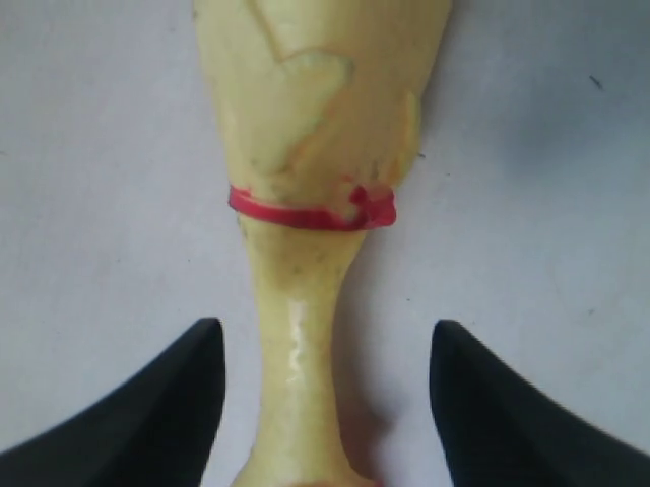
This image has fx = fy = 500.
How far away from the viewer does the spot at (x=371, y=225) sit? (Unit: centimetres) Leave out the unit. 14.0
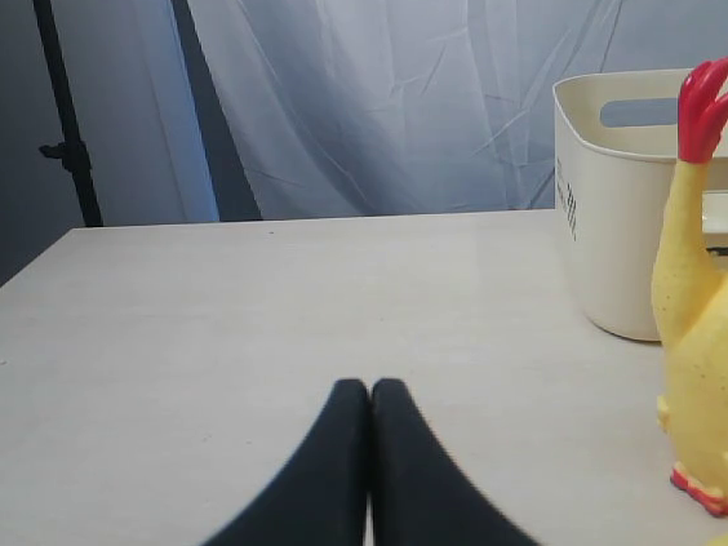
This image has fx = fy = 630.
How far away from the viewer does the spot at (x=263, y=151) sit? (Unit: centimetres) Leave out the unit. 93.9
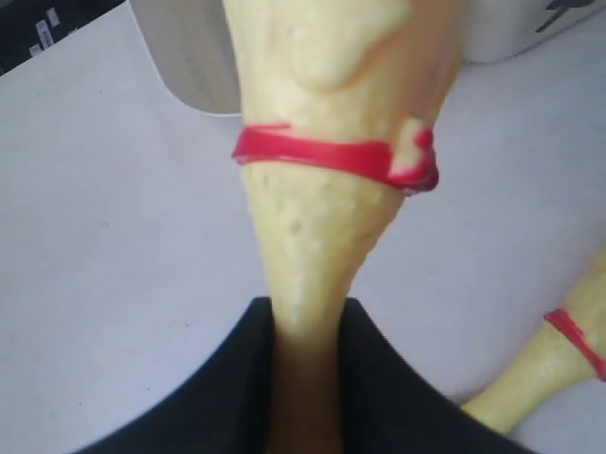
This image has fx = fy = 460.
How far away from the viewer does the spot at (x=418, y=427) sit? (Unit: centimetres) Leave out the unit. 6.5
